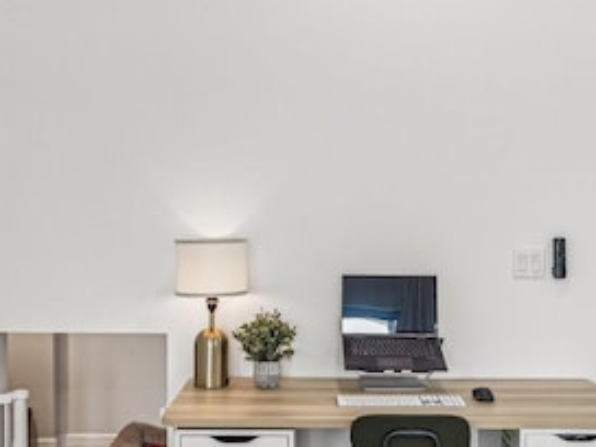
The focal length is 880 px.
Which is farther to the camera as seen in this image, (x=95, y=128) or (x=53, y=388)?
(x=53, y=388)

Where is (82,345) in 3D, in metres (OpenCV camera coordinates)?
(-1.16, 0.65, 4.75)

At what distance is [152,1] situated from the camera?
337 cm

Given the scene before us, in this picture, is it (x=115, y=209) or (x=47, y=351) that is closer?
(x=115, y=209)

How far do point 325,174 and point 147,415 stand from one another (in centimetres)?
205

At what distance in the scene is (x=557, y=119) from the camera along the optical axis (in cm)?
334

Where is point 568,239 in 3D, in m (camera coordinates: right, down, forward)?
(1.02, 0.06, 3.35)

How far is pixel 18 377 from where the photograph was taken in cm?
469

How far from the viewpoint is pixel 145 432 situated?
444 cm

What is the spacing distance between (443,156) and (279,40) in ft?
2.52

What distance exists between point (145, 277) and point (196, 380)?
0.46 metres

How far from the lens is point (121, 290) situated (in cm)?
340

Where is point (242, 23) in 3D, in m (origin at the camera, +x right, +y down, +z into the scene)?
(-0.21, -0.77, 3.37)

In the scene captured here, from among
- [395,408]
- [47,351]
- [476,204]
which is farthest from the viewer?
[47,351]

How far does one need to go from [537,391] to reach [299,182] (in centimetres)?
116

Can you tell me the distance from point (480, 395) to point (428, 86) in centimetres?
117

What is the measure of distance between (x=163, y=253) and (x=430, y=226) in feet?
3.37

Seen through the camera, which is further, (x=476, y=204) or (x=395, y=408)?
(x=476, y=204)

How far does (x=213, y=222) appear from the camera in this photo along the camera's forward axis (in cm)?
339

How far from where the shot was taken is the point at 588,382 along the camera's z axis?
3321mm

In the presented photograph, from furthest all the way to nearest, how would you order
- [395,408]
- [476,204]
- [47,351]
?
[47,351] → [476,204] → [395,408]

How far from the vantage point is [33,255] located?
3.39 metres

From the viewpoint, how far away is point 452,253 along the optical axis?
3.36 meters
